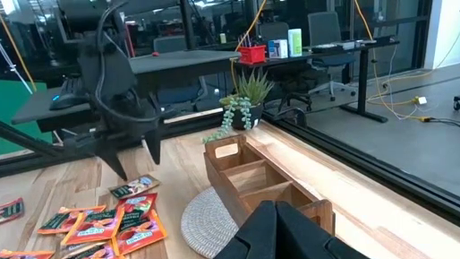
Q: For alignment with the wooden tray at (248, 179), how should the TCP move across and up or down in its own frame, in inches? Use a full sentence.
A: It's 0.6 in to the left and 4.5 in down in the gripper's frame.
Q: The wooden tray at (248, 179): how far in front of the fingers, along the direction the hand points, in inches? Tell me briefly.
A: Looks like 11.2 in.
